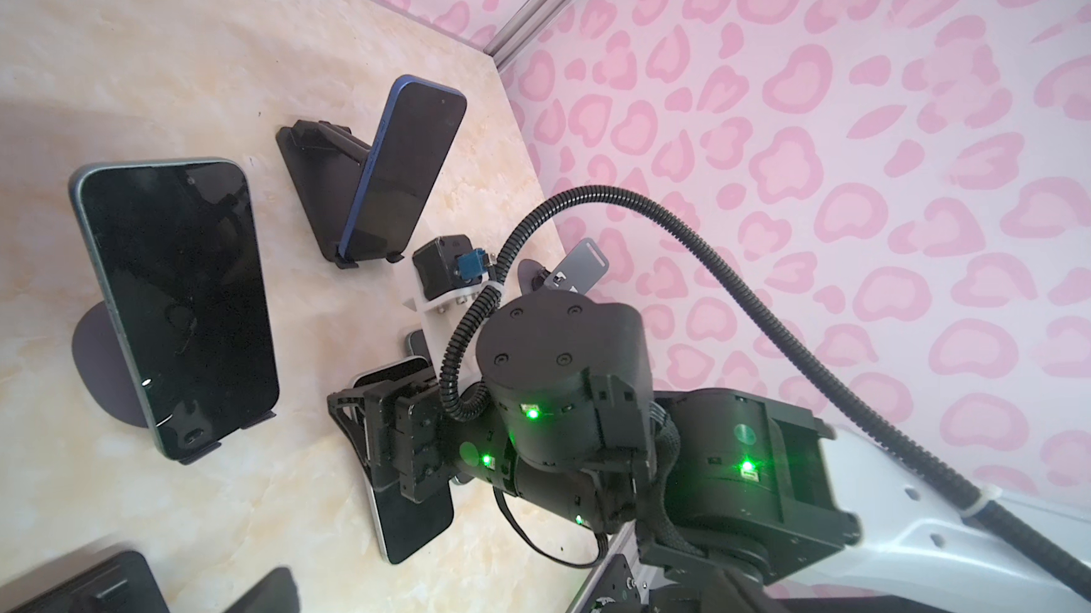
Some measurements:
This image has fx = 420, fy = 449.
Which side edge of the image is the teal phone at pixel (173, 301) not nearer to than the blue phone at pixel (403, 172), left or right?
Right
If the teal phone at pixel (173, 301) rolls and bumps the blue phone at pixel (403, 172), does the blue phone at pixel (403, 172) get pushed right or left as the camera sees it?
Right
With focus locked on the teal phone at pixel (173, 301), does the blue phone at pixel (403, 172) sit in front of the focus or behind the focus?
Behind the focus
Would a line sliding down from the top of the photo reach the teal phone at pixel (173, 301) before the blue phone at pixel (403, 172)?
No
